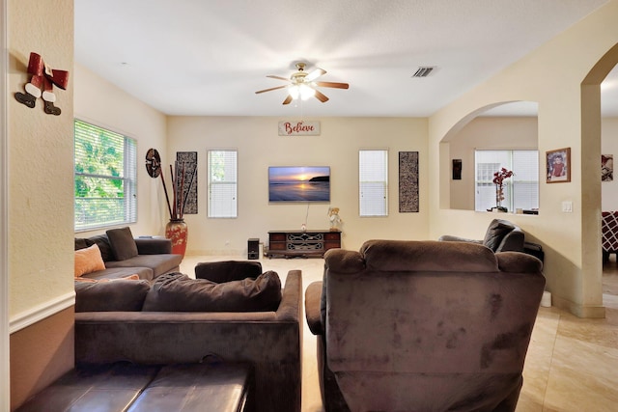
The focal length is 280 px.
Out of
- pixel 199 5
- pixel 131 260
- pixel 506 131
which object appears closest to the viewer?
pixel 199 5

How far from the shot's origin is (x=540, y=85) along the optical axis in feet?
10.3

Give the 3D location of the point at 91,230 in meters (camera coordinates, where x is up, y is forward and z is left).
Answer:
(-0.32, 3.67, 2.89)

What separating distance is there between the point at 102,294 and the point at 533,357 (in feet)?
9.47

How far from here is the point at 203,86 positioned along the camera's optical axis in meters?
4.16

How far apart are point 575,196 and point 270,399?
3.33 meters

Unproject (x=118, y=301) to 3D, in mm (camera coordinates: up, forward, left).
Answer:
(-469, 1355, 936)

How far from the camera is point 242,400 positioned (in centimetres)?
100

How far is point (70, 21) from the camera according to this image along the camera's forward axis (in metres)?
1.24

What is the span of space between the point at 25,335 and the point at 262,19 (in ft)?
9.24

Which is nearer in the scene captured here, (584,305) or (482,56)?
(584,305)

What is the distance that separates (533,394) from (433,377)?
34.7 inches

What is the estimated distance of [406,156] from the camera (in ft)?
19.0

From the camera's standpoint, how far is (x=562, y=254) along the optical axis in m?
2.88

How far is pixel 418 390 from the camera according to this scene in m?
1.36

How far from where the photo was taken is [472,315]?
1.27 meters

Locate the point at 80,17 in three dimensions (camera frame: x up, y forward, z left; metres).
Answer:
(1.76, 2.58, 2.13)

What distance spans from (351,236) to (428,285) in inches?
179

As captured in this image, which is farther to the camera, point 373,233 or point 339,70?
point 373,233

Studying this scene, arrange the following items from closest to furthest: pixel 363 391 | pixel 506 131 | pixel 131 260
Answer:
1. pixel 363 391
2. pixel 131 260
3. pixel 506 131

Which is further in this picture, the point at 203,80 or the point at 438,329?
the point at 203,80

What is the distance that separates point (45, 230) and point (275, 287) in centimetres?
100

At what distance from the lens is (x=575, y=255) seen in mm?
2744
